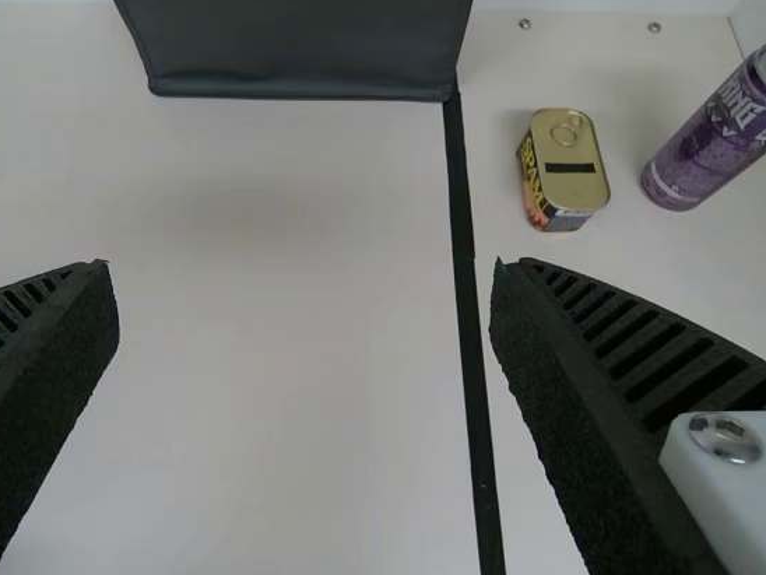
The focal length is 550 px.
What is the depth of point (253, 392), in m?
0.42
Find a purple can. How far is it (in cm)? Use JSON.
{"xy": [741, 122], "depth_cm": 39.2}
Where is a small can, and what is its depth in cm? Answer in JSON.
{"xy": [561, 164], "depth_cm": 46.2}
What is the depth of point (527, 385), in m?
0.10
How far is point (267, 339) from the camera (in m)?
0.44
